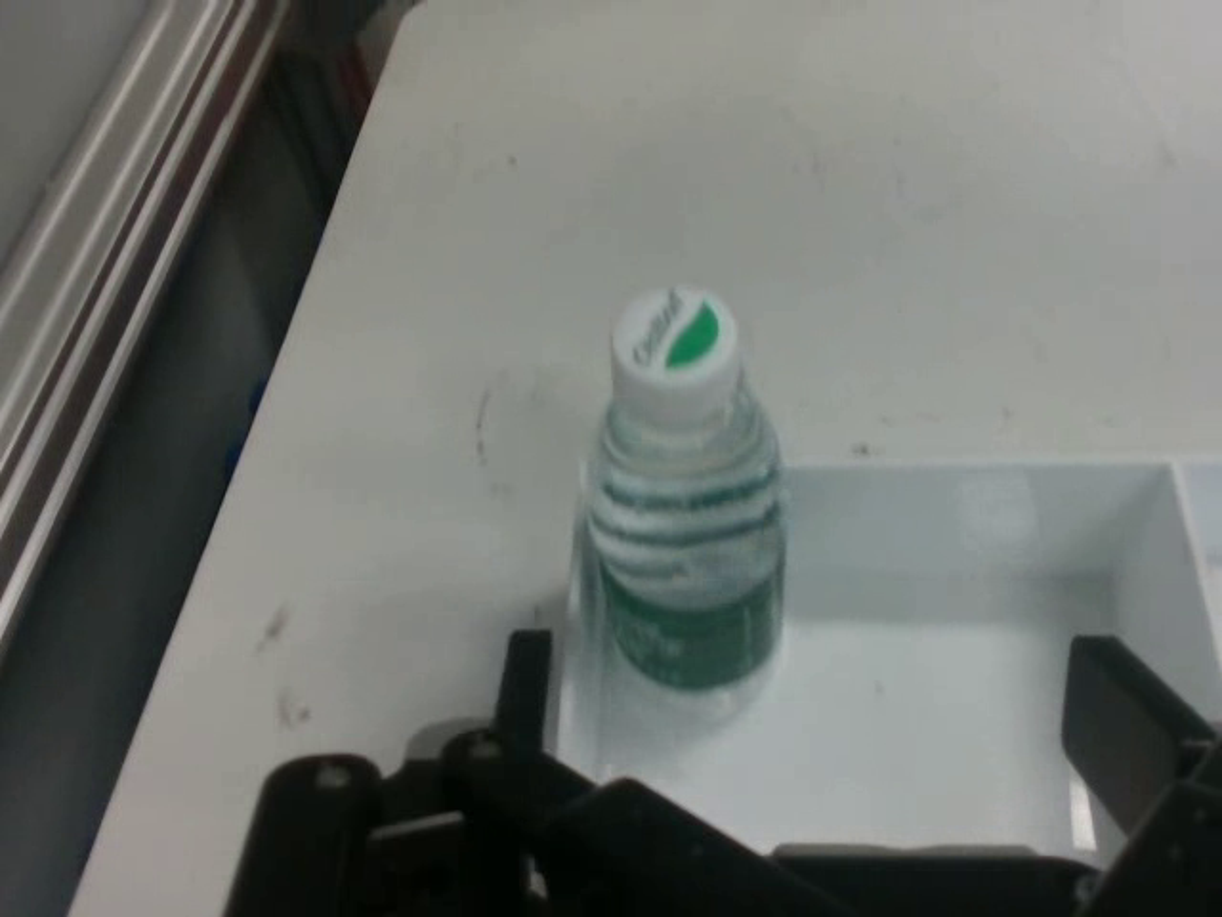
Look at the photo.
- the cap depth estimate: 0.279 meters
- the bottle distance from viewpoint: 0.321 meters
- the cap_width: 0.031 meters
